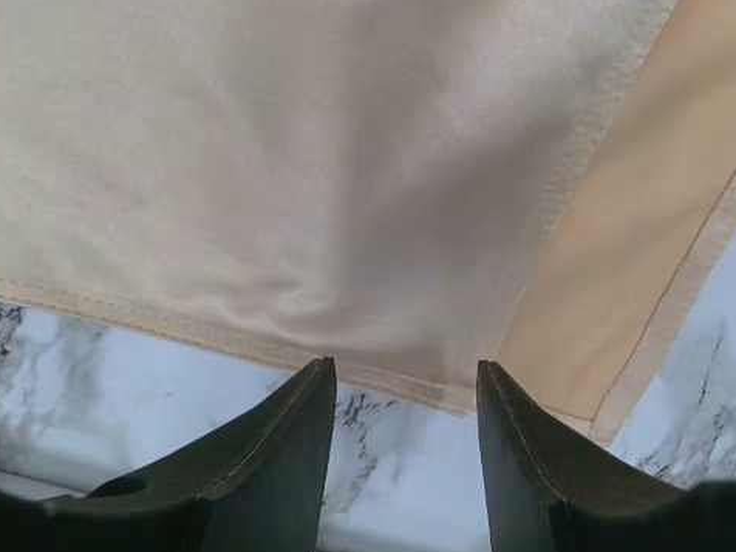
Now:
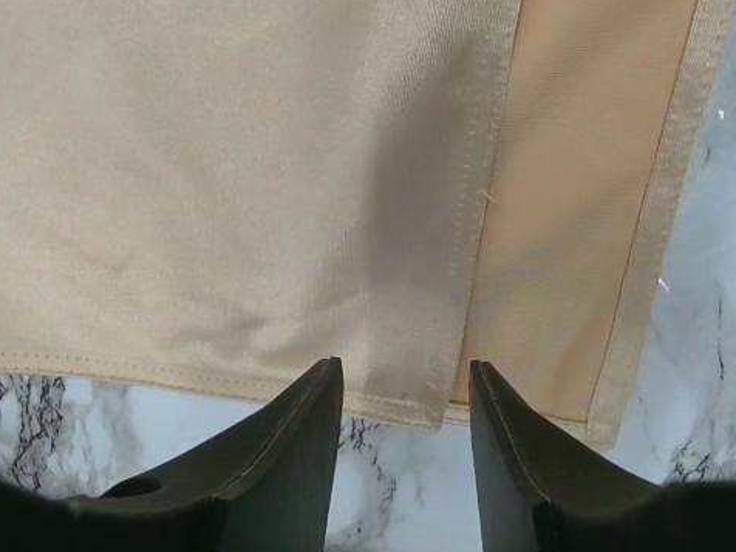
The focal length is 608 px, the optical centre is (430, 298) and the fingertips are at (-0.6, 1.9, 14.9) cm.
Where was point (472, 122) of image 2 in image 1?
[579, 130]
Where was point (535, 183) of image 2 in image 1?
[613, 198]
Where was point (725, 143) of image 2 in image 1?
out of view
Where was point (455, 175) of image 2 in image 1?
[544, 176]
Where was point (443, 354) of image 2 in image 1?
[484, 344]
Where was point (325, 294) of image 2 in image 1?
[369, 267]
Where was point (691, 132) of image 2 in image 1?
out of view
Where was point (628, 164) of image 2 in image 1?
[697, 197]
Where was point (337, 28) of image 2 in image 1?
[471, 4]
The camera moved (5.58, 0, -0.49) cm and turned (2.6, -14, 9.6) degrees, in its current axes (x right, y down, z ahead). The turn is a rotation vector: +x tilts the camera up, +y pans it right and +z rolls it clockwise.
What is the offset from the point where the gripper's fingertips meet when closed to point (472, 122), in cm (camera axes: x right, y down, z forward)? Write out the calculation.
Same point in image 1: (579, 130)
Lens distortion: small
Corrected for the turn = (579, 130) rotated by (-2.6, 14, -9.6) degrees = (714, 109)
Parallax in x = 714 - 472 = 242 px
Pixels from centre = 714 - 430 = 284 px
Depth = (focal length * move right - pixels from centre * move ahead) / parallax = (608 * 5.58 - 284 * (-0.49)) / 242 = (3392.64 - (-139.16)) / 242 = 3531.8 / 242 = 14.6 cm
Right of the camera = (x - centre x) * depth / focal length = (472 - 430) * 14.6 / 608 = 1.0 cm
Down from the camera = (y - centre y) * depth / focal length = (122 - 298) * 14.6 / 608 = -4.2 cm
Offset = (right, down, depth) - fingertips = (1.0, -4.2, 14.6) - (-0.6, 1.9, 14.9) = (1.6, -6.1, -0.3) cm
Between the fingers? no
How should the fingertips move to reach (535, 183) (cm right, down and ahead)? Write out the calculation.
Same point in image 1: (613, 198)
Lens distortion: small
Corrected for the turn = (613, 198) rotated by (-2.6, 14, -9.6) degrees = (769, 172)
Parallax in x = 769 - 535 = 234 px
Pixels from centre = 769 - 430 = 339 px
Depth = (focal length * move right - pixels from centre * move ahead) / parallax = (608 * 5.58 - 339 * (-0.49)) / 234 = (3392.64 - (-166.11)) / 234 = 3558.75 / 234 = 15.2 cm
Right of the camera = (x - centre x) * depth / focal length = (535 - 430) * 15.2 / 608 = 2.6 cm
Down from the camera = (y - centre y) * depth / focal length = (183 - 298) * 15.2 / 608 = -2.9 cm
Offset = (right, down, depth) - fingertips = (2.6, -2.9, 15.2) - (-0.6, 1.9, 14.9) = (3.2, -4.8, 0.3) cm
Between the fingers? no
